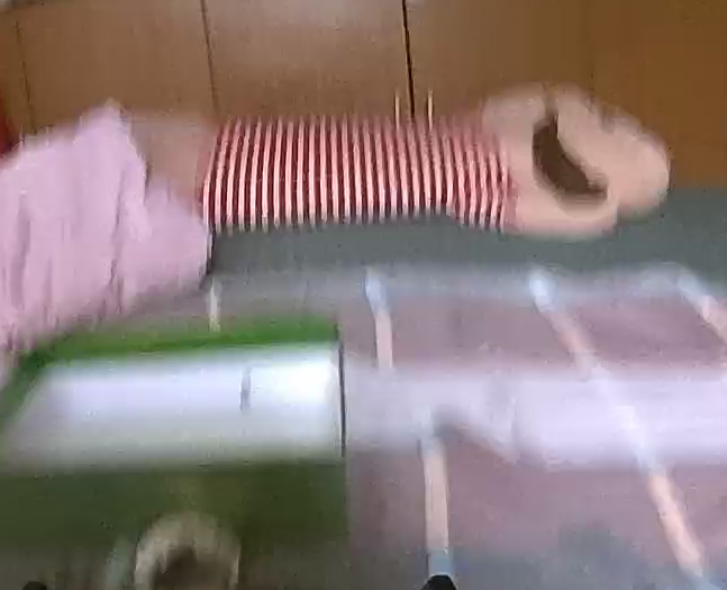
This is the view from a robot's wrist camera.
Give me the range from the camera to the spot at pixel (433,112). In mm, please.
roughly 1344mm

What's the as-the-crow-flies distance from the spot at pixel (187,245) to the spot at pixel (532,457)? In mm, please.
roughly 516mm

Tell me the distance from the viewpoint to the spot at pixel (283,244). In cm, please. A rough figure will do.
roughly 103cm

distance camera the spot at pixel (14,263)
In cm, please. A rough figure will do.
roughly 71cm

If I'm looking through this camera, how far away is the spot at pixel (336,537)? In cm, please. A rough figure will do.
roughly 42cm

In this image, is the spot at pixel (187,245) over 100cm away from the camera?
no

